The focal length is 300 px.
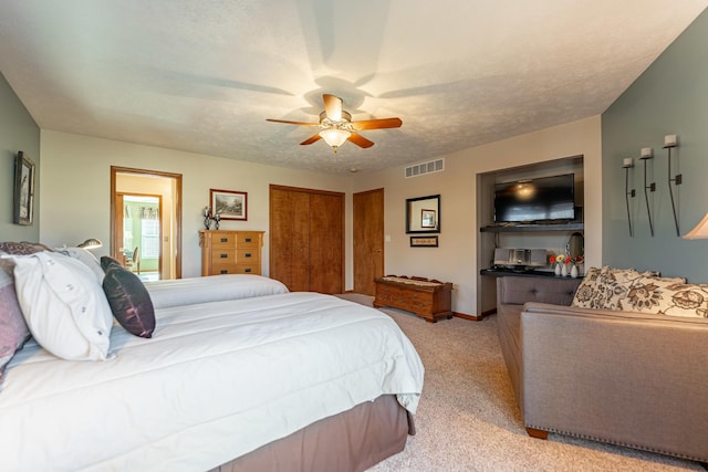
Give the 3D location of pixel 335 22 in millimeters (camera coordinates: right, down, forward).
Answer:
(-107, -1250, 1784)

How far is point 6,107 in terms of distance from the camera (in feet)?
8.19

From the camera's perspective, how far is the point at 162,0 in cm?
162

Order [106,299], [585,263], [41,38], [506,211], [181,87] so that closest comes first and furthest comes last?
[106,299] < [41,38] < [181,87] < [585,263] < [506,211]

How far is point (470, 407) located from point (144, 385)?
1.96 meters

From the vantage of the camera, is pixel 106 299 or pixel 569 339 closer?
pixel 106 299

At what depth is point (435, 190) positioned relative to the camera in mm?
4730

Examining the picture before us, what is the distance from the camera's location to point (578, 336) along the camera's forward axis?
1.59 metres

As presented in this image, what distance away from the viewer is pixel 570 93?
8.74ft

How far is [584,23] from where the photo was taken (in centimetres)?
181

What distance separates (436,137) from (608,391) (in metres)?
3.03

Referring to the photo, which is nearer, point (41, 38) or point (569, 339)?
point (569, 339)

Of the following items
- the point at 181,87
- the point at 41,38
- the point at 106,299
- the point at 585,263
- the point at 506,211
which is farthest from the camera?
the point at 506,211

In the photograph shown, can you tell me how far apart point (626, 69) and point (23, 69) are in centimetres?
452

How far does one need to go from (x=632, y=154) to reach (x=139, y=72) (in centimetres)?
404

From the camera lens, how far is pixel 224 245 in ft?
14.5

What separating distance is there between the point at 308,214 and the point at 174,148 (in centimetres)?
237

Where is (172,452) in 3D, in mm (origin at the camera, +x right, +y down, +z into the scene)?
(-592, 706, 992)

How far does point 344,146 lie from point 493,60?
232 centimetres

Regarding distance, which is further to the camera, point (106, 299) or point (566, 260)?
point (566, 260)

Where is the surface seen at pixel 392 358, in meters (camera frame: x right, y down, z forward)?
(0.20, 0.64, 1.58)

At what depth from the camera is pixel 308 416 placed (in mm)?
1279

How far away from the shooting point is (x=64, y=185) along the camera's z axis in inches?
146
